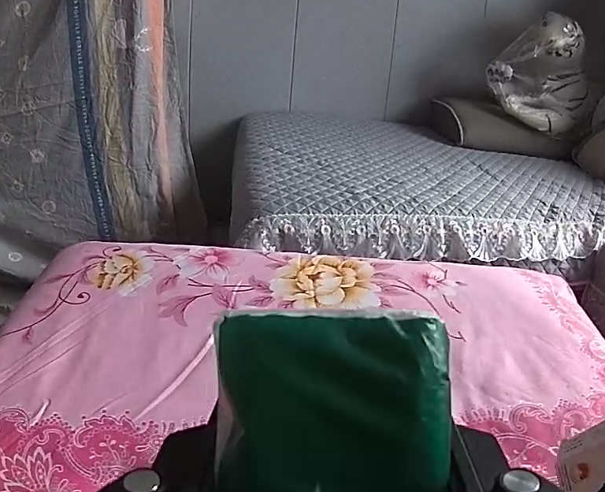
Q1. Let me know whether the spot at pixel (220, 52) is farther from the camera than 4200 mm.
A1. no

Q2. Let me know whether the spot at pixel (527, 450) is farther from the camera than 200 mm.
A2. yes

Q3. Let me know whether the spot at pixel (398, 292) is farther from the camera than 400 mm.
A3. yes

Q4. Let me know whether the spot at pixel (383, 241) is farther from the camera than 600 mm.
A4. yes

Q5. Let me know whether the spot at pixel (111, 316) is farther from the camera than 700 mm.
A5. no

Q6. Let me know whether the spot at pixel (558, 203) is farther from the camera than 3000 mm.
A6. no

